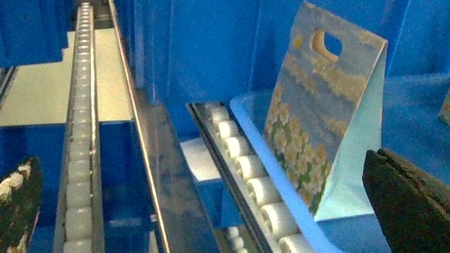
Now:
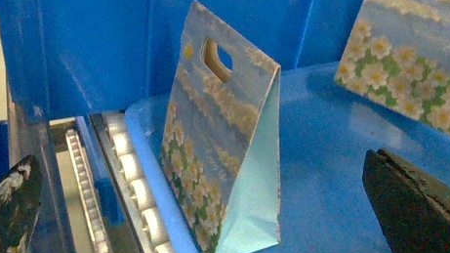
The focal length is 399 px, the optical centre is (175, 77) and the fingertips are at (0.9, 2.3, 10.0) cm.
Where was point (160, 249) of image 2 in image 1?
[267, 208]
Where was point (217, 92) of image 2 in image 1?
[325, 71]
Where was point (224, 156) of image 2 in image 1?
[330, 123]
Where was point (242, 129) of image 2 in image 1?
[350, 97]
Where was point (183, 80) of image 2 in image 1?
[290, 68]
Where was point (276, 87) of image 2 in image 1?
[383, 59]
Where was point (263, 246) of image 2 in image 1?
[360, 213]
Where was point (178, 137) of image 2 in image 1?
[282, 117]
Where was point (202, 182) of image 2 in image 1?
[307, 150]
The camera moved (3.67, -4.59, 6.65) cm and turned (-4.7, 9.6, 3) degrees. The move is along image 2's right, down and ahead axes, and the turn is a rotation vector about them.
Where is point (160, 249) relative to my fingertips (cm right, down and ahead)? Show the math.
In image 1: (267, 208)
Lens distortion: small
Without the rotation = (267, 208) rotated by (4.7, -9.6, -3) degrees = (203, 167)
Shift in y = 167 - 249 = -82 px
Pixels from centre = 167 - 77 = 90 px
Depth = (focal length × move down - pixels from centre × move ahead) / shift = (399 × (-4.59) - 90 × 6.65) / (-82) = (-1831.41 - 598.5) / (-82) = -2429.91 / (-82) = 29.6 cm
Right of the camera = (x - centre x) × depth / focal length = (160 - 175) × 29.6 / 399 = -1.1 cm
Down from the camera = (y - centre y) × depth / focal length = (249 - 77) × 29.6 / 399 = 12.8 cm
From the fingertips = (right, down, depth) - fingertips = (-1.1, 12.8, 29.6) - (0.9, 2.3, 10.0) = (-2.0, 10.5, 19.6) cm
Would the fingertips close on that exact spot? no
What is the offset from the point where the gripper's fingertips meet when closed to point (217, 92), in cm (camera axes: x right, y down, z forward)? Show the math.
In image 1: (325, 71)
Lens distortion: small
Without the rotation = (325, 71) rotated by (4.7, -9.6, -3) degrees = (252, 33)
Shift in y = 33 - 92 = -59 px
Pixels from centre = 33 - 77 = -44 px
Depth = (focal length × move down - pixels from centre × move ahead) / shift = (399 × (-4.59) - (-44) × 6.65) / (-59) = (-1831.41 - (-292.6)) / (-59) = -1538.81 / (-59) = 26.1 cm
Right of the camera = (x - centre x) × depth / focal length = (217 - 175) × 26.1 / 399 = 2.7 cm
Down from the camera = (y - centre y) × depth / focal length = (92 - 77) × 26.1 / 399 = 1.0 cm
From the fingertips = (right, down, depth) - fingertips = (2.7, 1.0, 26.1) - (0.9, 2.3, 10.0) = (1.8, -1.3, 16.1) cm
Would the fingertips close on that exact spot? no
